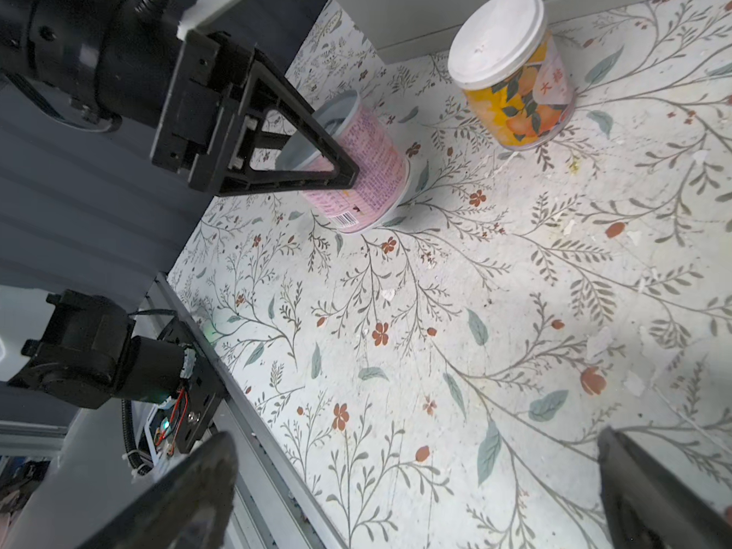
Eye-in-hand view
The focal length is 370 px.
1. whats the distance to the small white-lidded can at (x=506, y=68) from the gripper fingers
about 0.198m
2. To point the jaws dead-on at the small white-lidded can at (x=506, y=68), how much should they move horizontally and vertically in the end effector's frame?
0.054m right / 0.076m up
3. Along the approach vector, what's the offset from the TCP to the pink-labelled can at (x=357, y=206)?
about 0.170m
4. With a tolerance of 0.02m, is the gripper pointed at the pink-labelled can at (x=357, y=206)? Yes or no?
no
